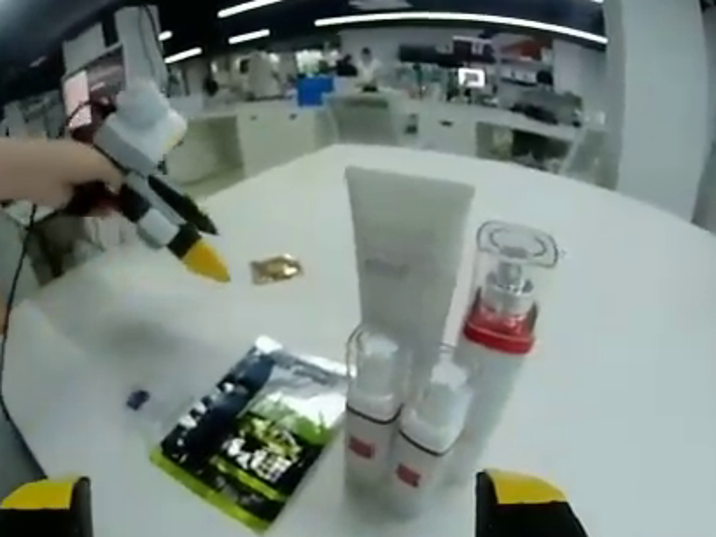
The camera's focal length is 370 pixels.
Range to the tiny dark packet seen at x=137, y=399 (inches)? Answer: Roughly 10.7in from the viewpoint.
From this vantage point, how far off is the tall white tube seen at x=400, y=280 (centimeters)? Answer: The camera is 18.1cm from the tall white tube seen at x=400, y=280.
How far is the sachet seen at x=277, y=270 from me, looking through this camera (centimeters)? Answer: The depth is 47.0cm.
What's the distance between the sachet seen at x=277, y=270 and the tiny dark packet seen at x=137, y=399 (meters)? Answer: Approximately 0.245m.
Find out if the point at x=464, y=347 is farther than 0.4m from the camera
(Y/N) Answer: N.
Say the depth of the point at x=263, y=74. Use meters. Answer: About 4.188m.
